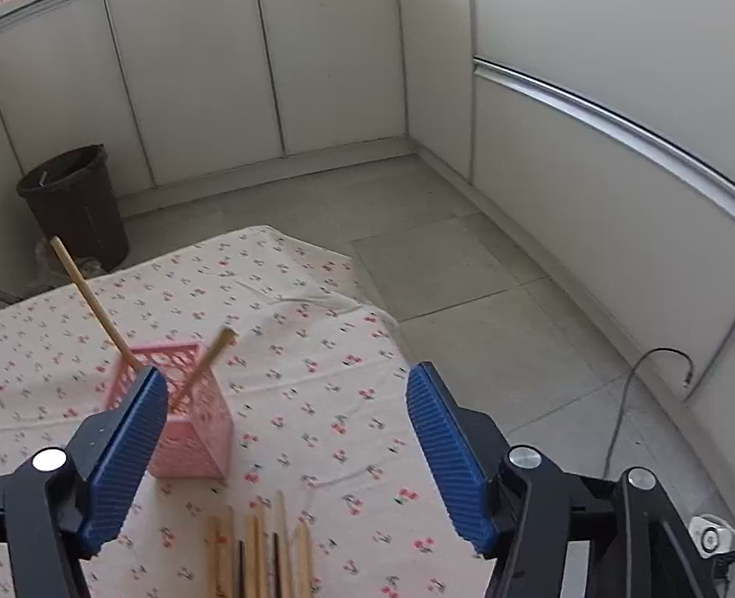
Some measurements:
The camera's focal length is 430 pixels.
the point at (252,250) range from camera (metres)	0.56
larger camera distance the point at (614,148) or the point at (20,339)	point at (614,148)
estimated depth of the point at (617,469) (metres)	0.56
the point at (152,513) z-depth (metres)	0.30
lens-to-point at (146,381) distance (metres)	0.10
